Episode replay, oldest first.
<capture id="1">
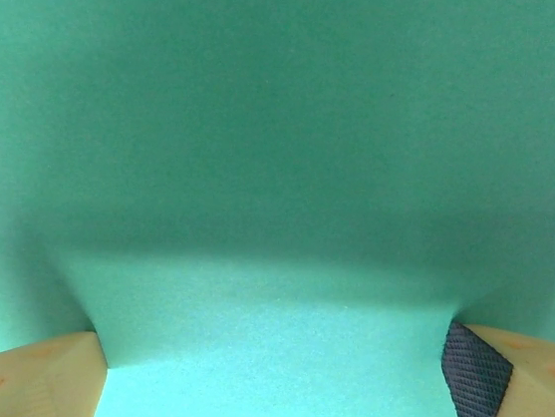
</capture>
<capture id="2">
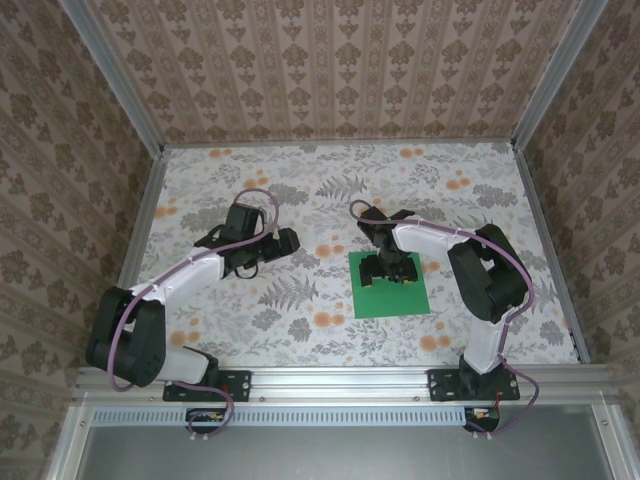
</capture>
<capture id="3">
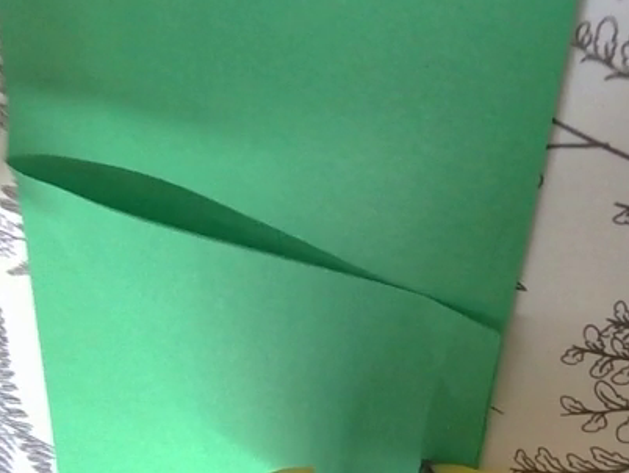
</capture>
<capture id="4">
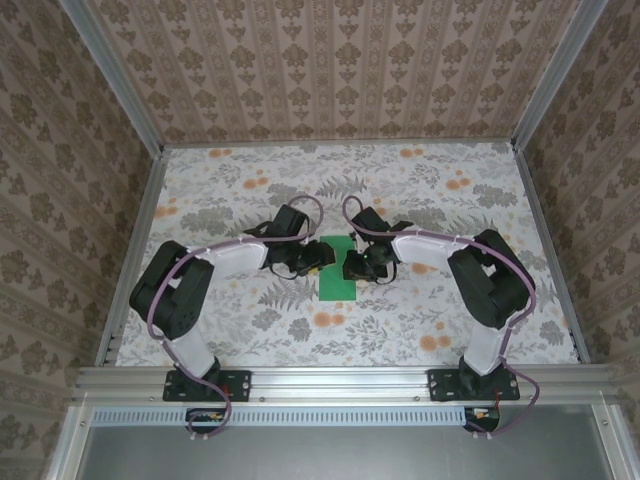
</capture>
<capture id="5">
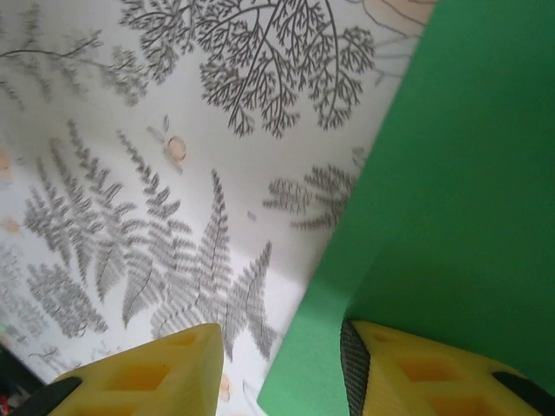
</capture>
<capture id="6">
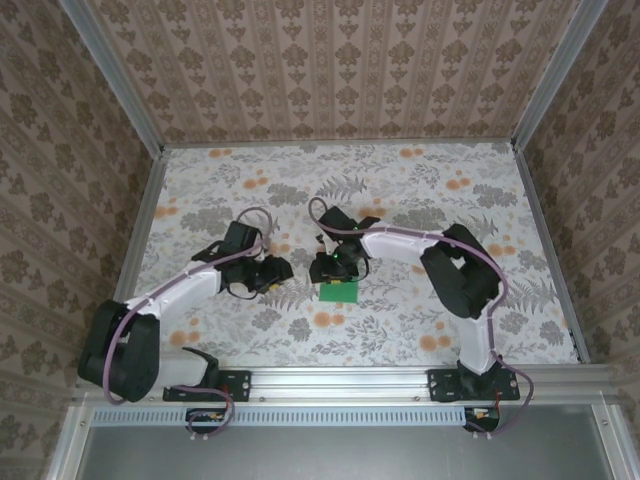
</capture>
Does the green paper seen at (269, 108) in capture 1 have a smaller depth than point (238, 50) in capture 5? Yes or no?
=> yes
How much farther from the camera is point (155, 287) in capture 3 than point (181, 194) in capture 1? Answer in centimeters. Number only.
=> 4.0
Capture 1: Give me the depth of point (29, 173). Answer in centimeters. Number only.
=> 6.8
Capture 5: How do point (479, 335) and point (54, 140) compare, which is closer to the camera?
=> point (479, 335)
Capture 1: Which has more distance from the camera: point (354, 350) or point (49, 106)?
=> point (354, 350)
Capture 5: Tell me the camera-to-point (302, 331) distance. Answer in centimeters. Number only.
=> 11.1
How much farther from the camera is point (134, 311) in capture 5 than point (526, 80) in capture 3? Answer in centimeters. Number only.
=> 9.0
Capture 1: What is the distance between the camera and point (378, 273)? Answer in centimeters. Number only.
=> 8.2
